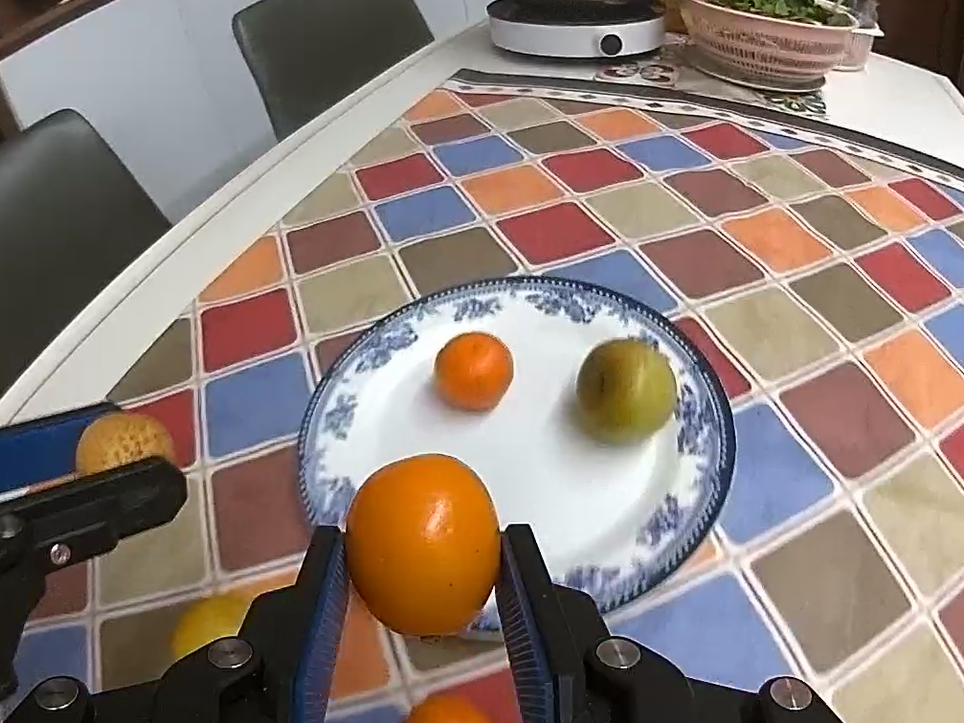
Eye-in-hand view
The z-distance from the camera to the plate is 25 centimetres.
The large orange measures 3 centimetres across.
